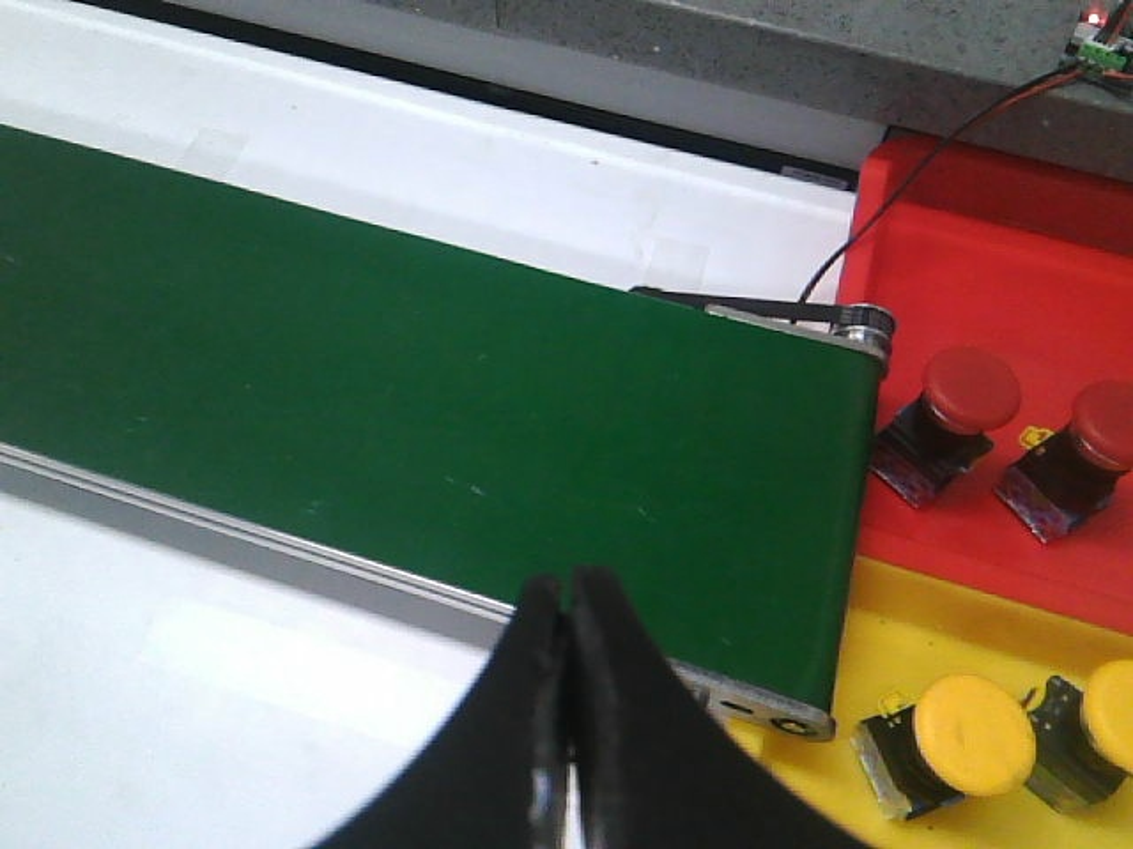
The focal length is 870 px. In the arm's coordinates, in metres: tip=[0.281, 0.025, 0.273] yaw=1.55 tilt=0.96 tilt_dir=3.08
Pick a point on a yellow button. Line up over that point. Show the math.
Yellow button: at (974, 733)
Where the gripper would land: below the picture
Offset right in the picture ≈ 0.133 m
Offset up in the picture ≈ 0.031 m
Picture right, in the arm's axes = (cos(yaw), sin(yaw)) = (cos(1.55), sin(1.55)) = (0.021, 1.000)
Picture up, in the arm's axes = (-sin(yaw), cos(yaw)) = (-1.000, 0.021)
Move = offset right · picture right + offset up · picture up = 0.133 · (0.021, 1.000) + 0.031 · (-1.000, 0.021) = (-0.028, 0.134) m
Target = tip + move = (0.281, 0.025) + (-0.028, 0.134) = (0.253, 0.159) m
Length of the move = √((-0.028)² + 0.134²) = 0.137 m
Already lined up (within 0.02 m)? 0.137 ≥ 0.02, so no
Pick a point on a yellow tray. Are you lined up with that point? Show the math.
Yellow tray: at (917, 628)
Where the gripper would land: below the picture
Offset right in the picture ≈ 0.155 m
Offset up in the picture ≈ 0.089 m
Picture right, in the arm's axes = (cos(yaw), sin(yaw)) = (cos(1.55), sin(1.55)) = (0.021, 1.000)
Picture up, in the arm's axes = (-sin(yaw), cos(yaw)) = (-1.000, 0.021)
Move = offset right · picture right + offset up · picture up = 0.155 · (0.021, 1.000) + 0.089 · (-1.000, 0.021) = (-0.086, 0.157) m
Target = tip + move = (0.281, 0.025) + (-0.086, 0.157) = (0.195, 0.182) m
Length of the move = √((-0.086)² + 0.157²) = 0.179 m
Lined up (within 0.02 m)? 0.179 ≥ 0.02, so no
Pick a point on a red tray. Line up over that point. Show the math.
Red tray: at (1004, 255)
Where the gripper would land: below the picture
Offset right in the picture ≈ 0.248 m
Offset up in the picture ≈ 0.294 m
Picture right, in the arm's axes = (cos(yaw), sin(yaw)) = (cos(1.55), sin(1.55)) = (0.021, 1.000)
Picture up, in the arm's axes = (-sin(yaw), cos(yaw)) = (-1.000, 0.021)
Move = offset right · picture right + offset up · picture up = 0.248 · (0.021, 1.000) + 0.294 · (-1.000, 0.021) = (-0.289, 0.254) m
Target = tip + move = (0.281, 0.025) + (-0.289, 0.254) = (-0.008, 0.279) m
Length of the move = √((-0.289)² + 0.254²) = 0.385 m
Already lined up (within 0.02 m)? 0.385 ≥ 0.02, so no
